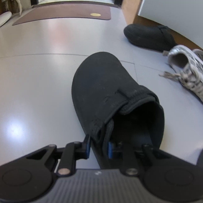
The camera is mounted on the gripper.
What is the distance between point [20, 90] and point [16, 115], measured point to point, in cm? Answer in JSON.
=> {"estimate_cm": 6.3}
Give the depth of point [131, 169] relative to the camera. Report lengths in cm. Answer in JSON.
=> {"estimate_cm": 5.9}
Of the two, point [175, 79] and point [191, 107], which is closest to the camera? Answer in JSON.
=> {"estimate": "point [191, 107]"}
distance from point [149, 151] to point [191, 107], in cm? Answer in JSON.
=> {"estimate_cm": 30.8}
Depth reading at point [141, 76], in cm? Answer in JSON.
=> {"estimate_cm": 29.7}
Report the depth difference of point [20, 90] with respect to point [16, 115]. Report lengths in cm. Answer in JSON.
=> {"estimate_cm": 3.1}
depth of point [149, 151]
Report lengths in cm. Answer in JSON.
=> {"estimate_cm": 7.9}
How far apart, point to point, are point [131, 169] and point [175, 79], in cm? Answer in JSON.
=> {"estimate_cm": 36.6}
